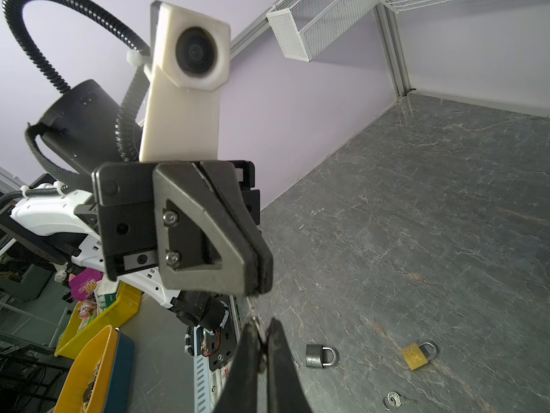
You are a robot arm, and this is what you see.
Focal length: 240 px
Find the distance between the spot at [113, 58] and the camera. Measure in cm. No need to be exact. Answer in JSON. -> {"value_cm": 51}
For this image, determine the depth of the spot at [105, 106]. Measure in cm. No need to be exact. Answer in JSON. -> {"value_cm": 18}
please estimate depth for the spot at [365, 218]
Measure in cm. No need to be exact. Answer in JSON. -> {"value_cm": 53}
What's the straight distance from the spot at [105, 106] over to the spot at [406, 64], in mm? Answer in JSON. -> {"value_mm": 807}
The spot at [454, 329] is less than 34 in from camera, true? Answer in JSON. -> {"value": true}
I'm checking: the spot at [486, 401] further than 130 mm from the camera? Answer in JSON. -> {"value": true}
